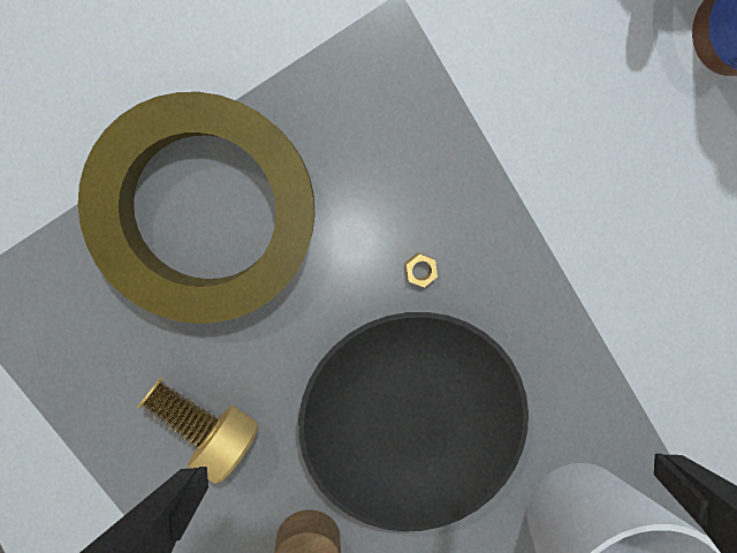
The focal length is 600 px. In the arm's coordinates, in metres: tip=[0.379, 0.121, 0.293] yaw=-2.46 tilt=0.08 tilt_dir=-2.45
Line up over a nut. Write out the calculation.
Nut: pixel (420, 280)
Spot straight below the gripper: (371, 299)
Offset right in the image: about 0.027 m
Offset up in the image: about 0.011 m
Image right, in the arm's axes = (cos(yaw), sin(yaw)) = (cos(-2.46), sin(-2.46)) = (-0.777, -0.630)
Image up, in the arm's axes = (-sin(yaw), cos(yaw)) = (0.630, -0.777)
Move = offset right * image right + offset up * image up = 0.027 * (-0.777, -0.630) + 0.011 * (0.630, -0.777) = (-0.014, -0.026) m
Target = tip + move = (0.379, 0.121) + (-0.014, -0.026) = (0.365, 0.095) m
Length of the move = sqrt((-0.014)^2 + (-0.026)^2) = 0.030 m
Lined up before moving (within 0.02 m)? 0.030 >= 0.02, so no
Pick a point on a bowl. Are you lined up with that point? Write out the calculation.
Bowl: pixel (413, 422)
Spot straight below the gripper: (371, 299)
Offset right in the image: about 0.022 m
Offset up in the image: about -0.073 m
Image right, in the arm's axes = (cos(yaw), sin(yaw)) = (cos(-2.46), sin(-2.46)) = (-0.777, -0.630)
Image up, in the arm's axes = (-sin(yaw), cos(yaw)) = (0.630, -0.777)
Move = offset right * image right + offset up * image up = 0.022 * (-0.777, -0.630) + (-0.073) * (0.630, -0.777) = (-0.063, 0.043) m
Target = tip + move = (0.379, 0.121) + (-0.063, 0.043) = (0.316, 0.164) m
Length of the move = sqrt((-0.063)^2 + 0.043^2) = 0.076 m
Lined up (within 0.02 m)? 0.076 >= 0.02, so no
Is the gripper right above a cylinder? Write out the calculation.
Cylinder: pixel (308, 533)
Spot straight below the gripper: (371, 299)
Offset right in the image: about -0.041 m
Offset up in the image: about -0.125 m
Image right, in the arm's axes = (cos(yaw), sin(yaw)) = (cos(-2.46), sin(-2.46)) = (-0.777, -0.630)
Image up, in the arm's axes = (-sin(yaw), cos(yaw)) = (0.630, -0.777)
Move = offset right * image right + offset up * image up = -0.041 * (-0.777, -0.630) + (-0.125) * (0.630, -0.777) = (-0.047, 0.123) m
Target = tip + move = (0.379, 0.121) + (-0.047, 0.123) = (0.332, 0.244) m
Length of the move = sqrt((-0.047)^2 + 0.123^2) = 0.132 m
Lined up (within 0.02 m)? 0.132 >= 0.02, so no
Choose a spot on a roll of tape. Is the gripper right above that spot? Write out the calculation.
Roll of tape: pixel (122, 233)
Spot straight below the gripper: (371, 299)
Offset right in the image: about -0.123 m
Offset up in the image: about 0.043 m
Image right, in the arm's axes = (cos(yaw), sin(yaw)) = (cos(-2.46), sin(-2.46)) = (-0.777, -0.630)
Image up, in the arm's axes = (-sin(yaw), cos(yaw)) = (0.630, -0.777)
Move = offset right * image right + offset up * image up = -0.123 * (-0.777, -0.630) + 0.043 * (0.630, -0.777) = (0.123, 0.044) m
Target = tip + move = (0.379, 0.121) + (0.123, 0.044) = (0.502, 0.165) m
Length of the move = sqrt(0.123^2 + 0.044^2) = 0.131 m
Lined up (within 0.02 m)? 0.131 >= 0.02, so no
